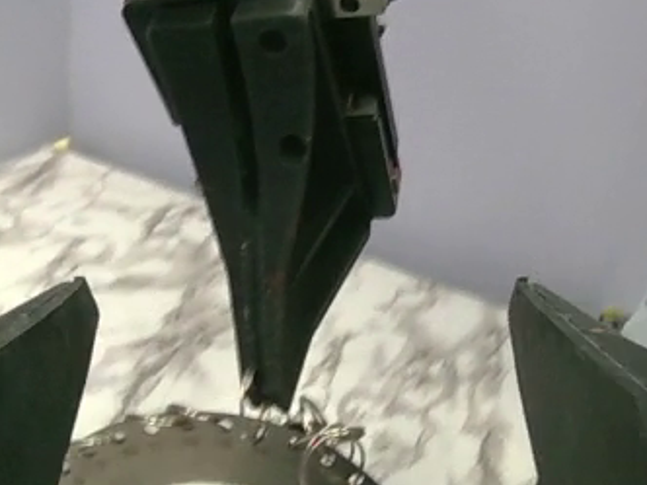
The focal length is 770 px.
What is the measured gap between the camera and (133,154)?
1.037 m

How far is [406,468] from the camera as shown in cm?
60.9

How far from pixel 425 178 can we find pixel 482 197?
6.9 centimetres

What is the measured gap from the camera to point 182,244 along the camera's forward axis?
33.71 inches

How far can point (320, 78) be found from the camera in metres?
0.223

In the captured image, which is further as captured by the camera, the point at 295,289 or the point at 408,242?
the point at 408,242

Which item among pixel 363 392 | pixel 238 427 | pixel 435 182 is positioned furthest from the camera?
pixel 435 182

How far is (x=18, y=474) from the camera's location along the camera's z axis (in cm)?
11.6

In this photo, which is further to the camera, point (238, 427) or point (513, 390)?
point (513, 390)

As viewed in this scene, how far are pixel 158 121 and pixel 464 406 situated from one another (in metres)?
0.556

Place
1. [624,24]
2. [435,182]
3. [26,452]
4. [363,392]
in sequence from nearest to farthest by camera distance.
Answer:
[26,452]
[363,392]
[624,24]
[435,182]

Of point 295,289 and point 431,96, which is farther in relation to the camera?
point 431,96

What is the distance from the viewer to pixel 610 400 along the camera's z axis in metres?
0.098

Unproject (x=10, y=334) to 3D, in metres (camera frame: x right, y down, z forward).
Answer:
(-0.047, 0.014, 0.115)

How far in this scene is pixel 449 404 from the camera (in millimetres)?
688

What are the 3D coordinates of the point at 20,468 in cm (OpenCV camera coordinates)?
(-4.6, 3.4, 11.6)

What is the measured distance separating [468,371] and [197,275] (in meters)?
0.293

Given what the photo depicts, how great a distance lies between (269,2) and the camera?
0.700ft

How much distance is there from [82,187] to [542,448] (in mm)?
871

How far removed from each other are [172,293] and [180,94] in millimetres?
556

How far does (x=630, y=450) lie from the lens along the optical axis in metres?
0.092

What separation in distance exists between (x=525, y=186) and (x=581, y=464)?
763mm

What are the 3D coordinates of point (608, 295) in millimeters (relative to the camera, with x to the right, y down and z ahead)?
(321, 59, 856)
